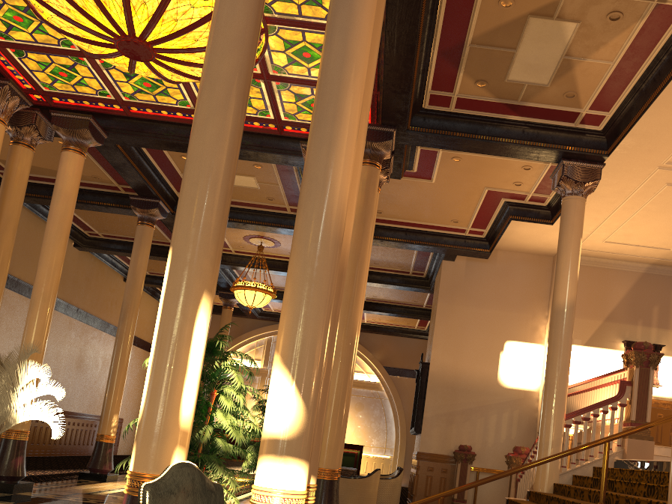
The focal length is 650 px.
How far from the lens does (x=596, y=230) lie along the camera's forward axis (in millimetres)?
13510

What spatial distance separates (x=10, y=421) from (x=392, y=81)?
7.10 meters

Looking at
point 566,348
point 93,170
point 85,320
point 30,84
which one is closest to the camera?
point 566,348

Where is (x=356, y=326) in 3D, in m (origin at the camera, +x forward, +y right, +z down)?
(9.23, 0.30, 1.05)

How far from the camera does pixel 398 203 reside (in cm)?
1343

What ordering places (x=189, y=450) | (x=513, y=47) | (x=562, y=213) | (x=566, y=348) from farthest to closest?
1. (x=562, y=213)
2. (x=566, y=348)
3. (x=513, y=47)
4. (x=189, y=450)

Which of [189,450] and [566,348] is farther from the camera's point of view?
[566,348]

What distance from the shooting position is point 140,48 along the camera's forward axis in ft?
27.5

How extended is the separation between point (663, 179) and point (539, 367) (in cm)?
542

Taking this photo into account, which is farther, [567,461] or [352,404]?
[352,404]

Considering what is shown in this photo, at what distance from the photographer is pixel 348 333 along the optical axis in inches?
360

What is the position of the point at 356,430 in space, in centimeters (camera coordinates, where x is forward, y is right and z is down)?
(2518, 89, 703)

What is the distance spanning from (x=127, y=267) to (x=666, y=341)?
53.7 ft

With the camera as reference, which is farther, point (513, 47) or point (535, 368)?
point (535, 368)

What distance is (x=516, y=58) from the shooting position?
840 centimetres

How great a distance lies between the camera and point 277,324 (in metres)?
26.4

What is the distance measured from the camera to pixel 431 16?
7874 millimetres

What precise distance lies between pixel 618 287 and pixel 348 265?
334 inches

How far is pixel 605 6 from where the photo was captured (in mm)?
7314

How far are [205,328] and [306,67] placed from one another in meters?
5.69

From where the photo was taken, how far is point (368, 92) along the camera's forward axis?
5.84 meters

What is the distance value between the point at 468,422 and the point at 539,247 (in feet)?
14.3

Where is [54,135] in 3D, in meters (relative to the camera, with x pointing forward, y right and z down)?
(11.69, -4.67, -1.87)
